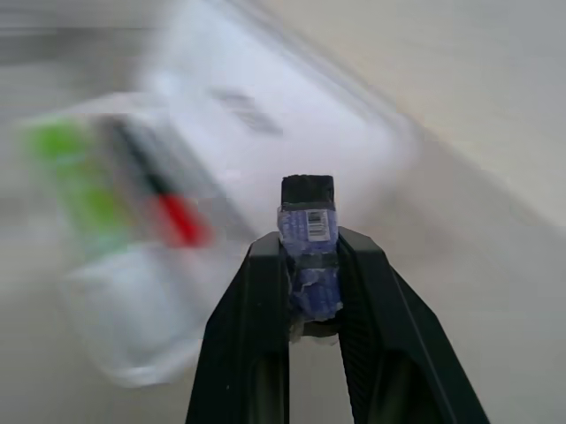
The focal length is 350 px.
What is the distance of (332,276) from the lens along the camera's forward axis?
0.078 meters

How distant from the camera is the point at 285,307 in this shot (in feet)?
0.209

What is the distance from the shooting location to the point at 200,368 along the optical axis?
61 millimetres

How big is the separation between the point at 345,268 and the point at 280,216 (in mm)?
25

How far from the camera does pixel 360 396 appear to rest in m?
0.071

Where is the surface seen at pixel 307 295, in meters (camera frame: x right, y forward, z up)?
(0.006, 0.078, -0.019)

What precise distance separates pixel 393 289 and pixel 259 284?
26mm

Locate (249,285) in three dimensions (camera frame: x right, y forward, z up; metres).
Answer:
(-0.006, 0.068, -0.015)

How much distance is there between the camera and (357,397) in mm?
72

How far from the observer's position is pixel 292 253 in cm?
8.4

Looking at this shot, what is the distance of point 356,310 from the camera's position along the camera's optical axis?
0.068 meters

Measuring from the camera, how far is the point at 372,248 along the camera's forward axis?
0.080 m

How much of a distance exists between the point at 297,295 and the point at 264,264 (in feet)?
0.040

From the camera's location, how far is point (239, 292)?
6.9 centimetres

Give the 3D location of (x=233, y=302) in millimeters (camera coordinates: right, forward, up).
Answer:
(-9, 68, -18)
